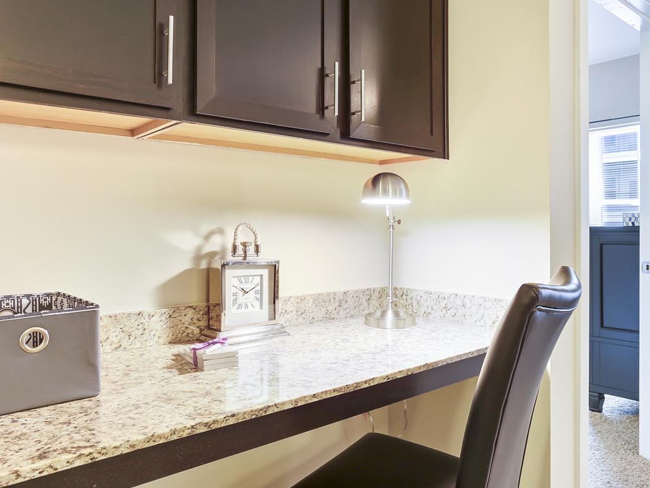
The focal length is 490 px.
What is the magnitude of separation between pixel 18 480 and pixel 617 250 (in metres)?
3.41

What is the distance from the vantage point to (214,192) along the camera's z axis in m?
1.60

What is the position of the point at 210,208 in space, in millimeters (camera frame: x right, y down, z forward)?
(-375, -115, 1593)

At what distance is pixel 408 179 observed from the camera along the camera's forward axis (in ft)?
6.87

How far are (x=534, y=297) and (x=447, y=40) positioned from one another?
1.35 m

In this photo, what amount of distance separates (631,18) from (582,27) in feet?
3.09

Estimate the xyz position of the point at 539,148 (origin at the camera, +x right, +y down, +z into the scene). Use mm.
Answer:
(727, -323, 1648)

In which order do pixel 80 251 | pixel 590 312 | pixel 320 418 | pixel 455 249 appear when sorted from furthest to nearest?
pixel 590 312
pixel 455 249
pixel 80 251
pixel 320 418

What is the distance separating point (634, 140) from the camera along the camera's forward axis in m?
4.22

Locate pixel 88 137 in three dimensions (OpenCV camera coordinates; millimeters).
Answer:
(-653, -293, 1342)

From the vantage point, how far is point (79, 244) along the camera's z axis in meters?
1.33

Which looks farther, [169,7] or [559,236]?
[559,236]

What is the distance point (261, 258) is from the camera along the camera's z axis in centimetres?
171

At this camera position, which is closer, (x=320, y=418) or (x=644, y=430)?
(x=320, y=418)

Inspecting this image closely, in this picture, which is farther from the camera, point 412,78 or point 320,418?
point 412,78

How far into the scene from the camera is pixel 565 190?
5.49ft

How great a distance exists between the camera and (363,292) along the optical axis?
205 centimetres

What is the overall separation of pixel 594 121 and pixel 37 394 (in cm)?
478

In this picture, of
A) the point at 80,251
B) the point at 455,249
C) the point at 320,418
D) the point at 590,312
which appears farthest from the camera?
the point at 590,312

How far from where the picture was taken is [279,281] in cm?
173

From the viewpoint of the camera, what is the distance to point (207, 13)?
1.21m

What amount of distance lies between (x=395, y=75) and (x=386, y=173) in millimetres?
336

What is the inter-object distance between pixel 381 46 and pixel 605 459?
2.34m
